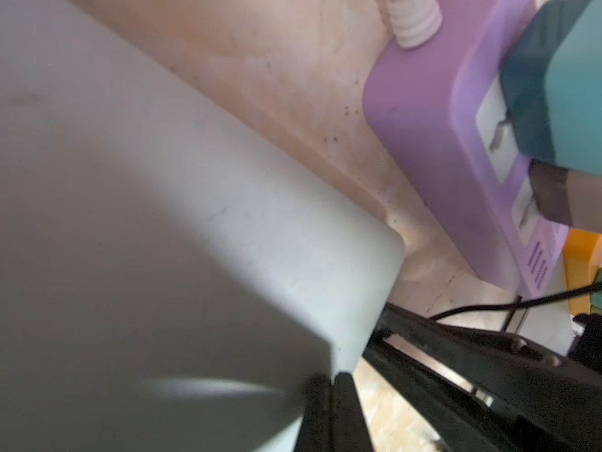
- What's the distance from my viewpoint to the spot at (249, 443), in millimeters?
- 87 mm
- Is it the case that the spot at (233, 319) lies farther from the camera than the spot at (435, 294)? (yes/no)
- no
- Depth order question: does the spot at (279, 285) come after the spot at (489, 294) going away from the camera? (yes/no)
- no
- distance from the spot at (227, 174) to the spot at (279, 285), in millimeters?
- 30 mm
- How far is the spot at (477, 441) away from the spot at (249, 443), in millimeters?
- 72 mm
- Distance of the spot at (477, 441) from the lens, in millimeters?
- 95 mm
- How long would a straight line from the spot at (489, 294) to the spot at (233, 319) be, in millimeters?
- 190 mm
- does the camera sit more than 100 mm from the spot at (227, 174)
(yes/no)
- no
